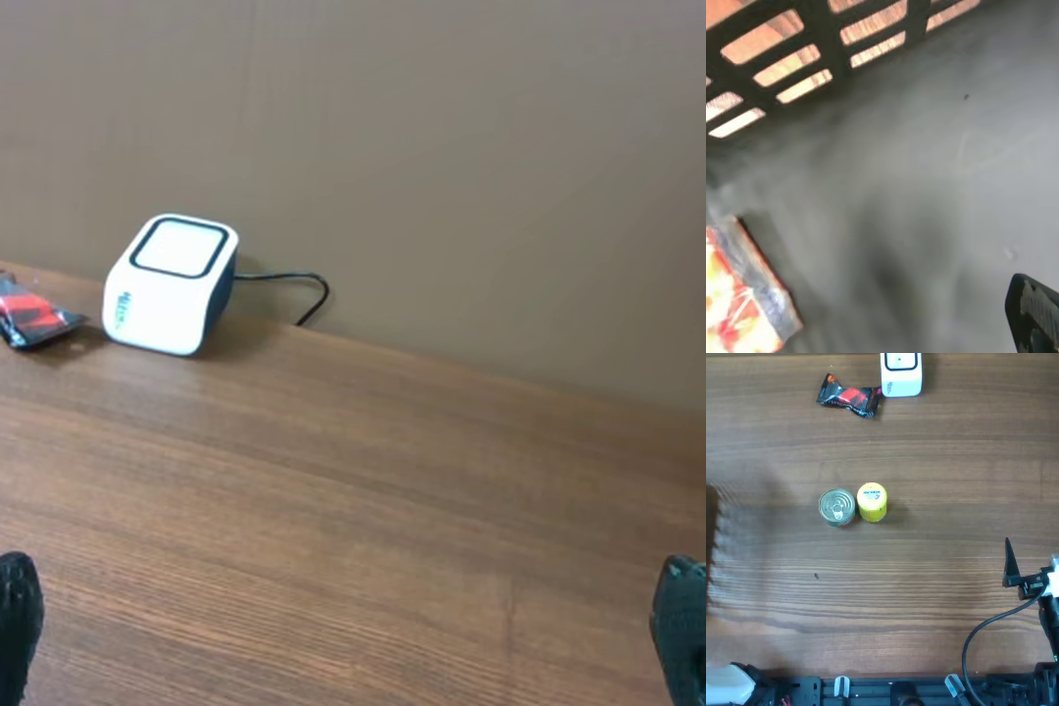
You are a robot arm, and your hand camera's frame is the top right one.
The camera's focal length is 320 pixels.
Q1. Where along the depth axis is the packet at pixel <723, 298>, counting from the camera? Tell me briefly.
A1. The packet at pixel <723, 298> appears at a camera distance of 148 millimeters.

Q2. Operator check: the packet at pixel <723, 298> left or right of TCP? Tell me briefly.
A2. The packet at pixel <723, 298> is positioned to the gripper's left.

